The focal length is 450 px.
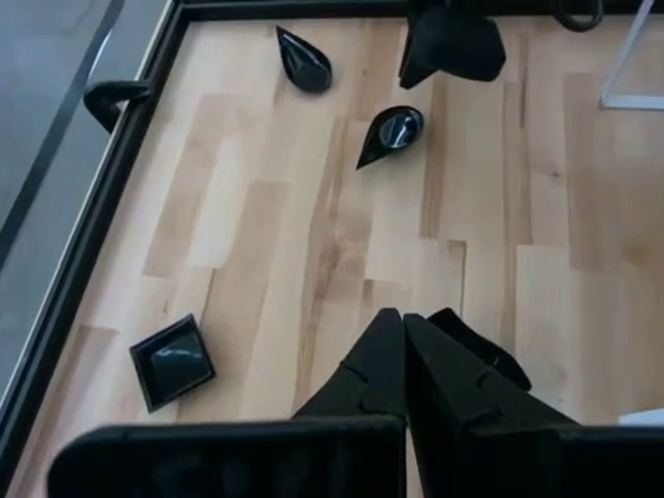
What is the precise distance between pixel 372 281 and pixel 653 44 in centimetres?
38.3

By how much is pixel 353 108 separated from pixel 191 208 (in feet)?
0.647

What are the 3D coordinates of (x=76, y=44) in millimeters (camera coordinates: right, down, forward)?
(-1076, -865, 1975)

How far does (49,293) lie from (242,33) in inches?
14.24

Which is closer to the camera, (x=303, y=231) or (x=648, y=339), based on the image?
(x=648, y=339)

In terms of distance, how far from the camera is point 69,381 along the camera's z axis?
0.417 metres

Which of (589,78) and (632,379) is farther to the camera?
(589,78)

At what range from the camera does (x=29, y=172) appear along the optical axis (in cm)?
173.1

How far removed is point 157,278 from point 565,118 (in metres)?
0.426

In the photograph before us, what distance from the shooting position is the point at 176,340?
1.315 feet

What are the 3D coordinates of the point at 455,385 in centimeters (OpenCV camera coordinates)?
(1.9, 2.1, 6.8)

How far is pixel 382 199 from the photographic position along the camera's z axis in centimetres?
42.7

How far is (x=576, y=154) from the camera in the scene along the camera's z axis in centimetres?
40.5

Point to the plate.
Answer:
(502, 363)

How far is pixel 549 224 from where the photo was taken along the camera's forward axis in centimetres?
38.4

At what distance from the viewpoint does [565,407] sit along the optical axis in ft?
1.069

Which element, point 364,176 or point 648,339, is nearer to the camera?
point 648,339

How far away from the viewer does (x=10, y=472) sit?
39.1cm
